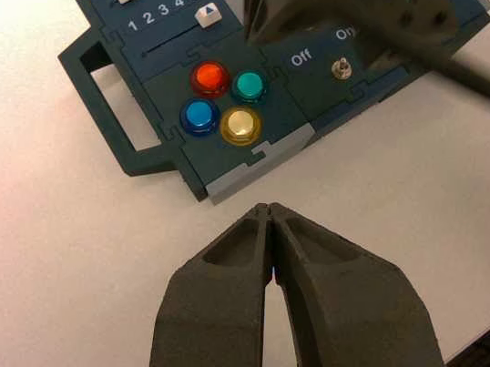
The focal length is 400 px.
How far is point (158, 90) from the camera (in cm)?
32.7
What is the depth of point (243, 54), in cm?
33.8
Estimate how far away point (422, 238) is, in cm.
39.8
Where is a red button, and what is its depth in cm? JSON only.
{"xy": [210, 79], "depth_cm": 32.3}
